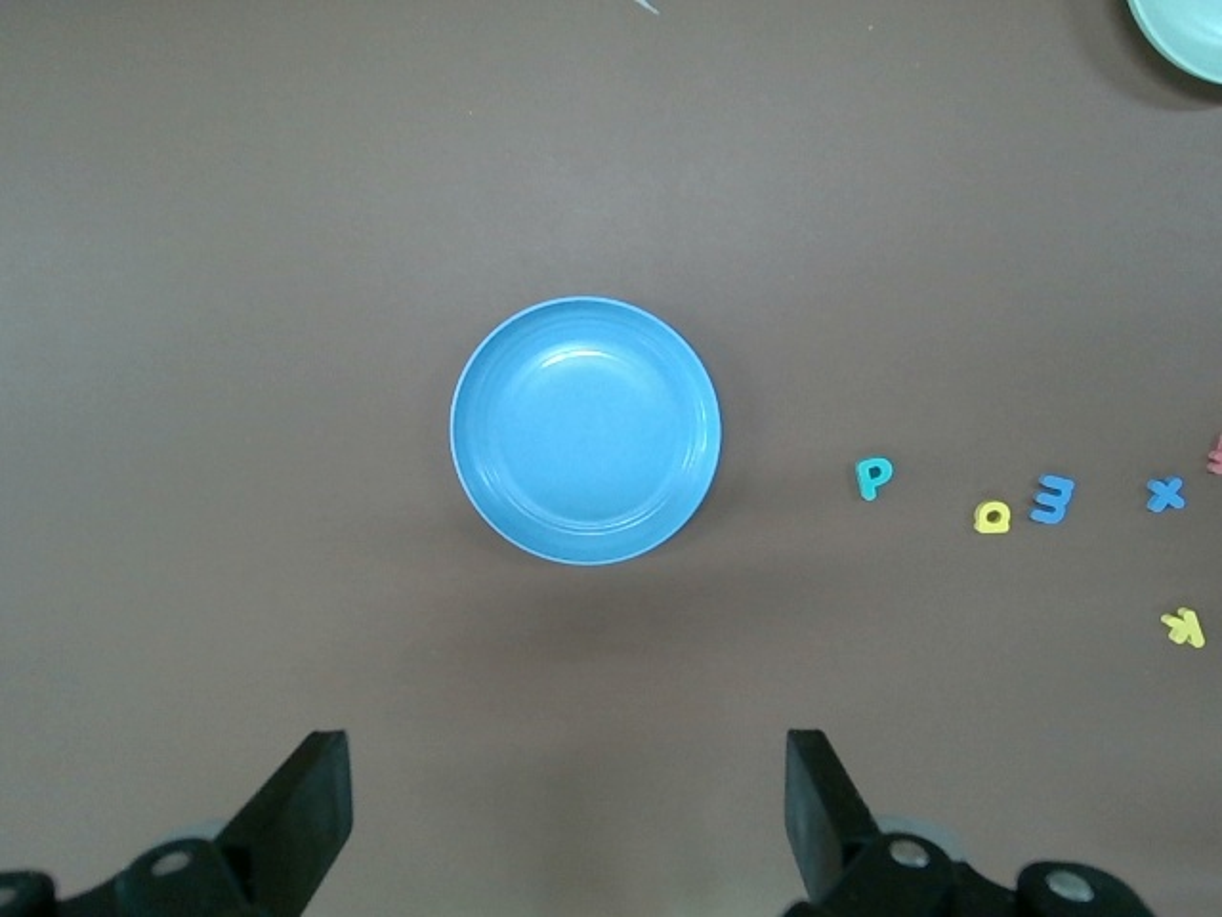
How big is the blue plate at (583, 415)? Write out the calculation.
Actual size ≈ 19.7 cm
Edges: (451, 431), (720, 431)
Size in pixels = 720 - 451 = 269 px
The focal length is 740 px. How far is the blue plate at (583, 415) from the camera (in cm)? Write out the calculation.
Distance = focal length · actual size / size in pixels = 740 · 19.7 / 269 = 54.2 cm
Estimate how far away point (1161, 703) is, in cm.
59.7
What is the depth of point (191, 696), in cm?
60.8
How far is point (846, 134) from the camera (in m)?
0.525
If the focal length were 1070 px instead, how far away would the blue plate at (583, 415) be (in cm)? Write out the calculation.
Distance = focal length · actual size / size in pixels = 1070 · 19.7 / 269 = 78.4 cm
